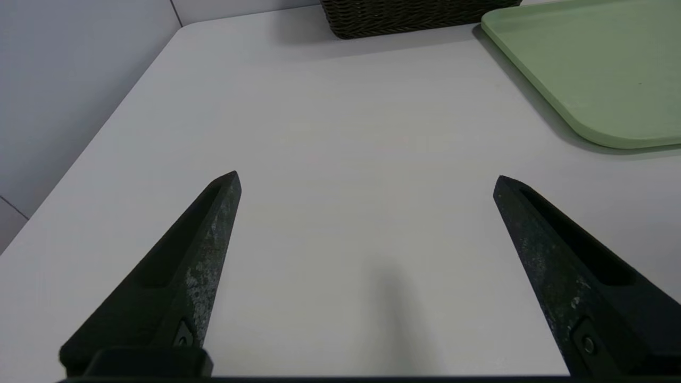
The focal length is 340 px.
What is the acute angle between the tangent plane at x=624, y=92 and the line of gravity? About 90°.
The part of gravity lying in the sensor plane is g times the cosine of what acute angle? About 44°.
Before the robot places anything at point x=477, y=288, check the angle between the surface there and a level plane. About 0°.
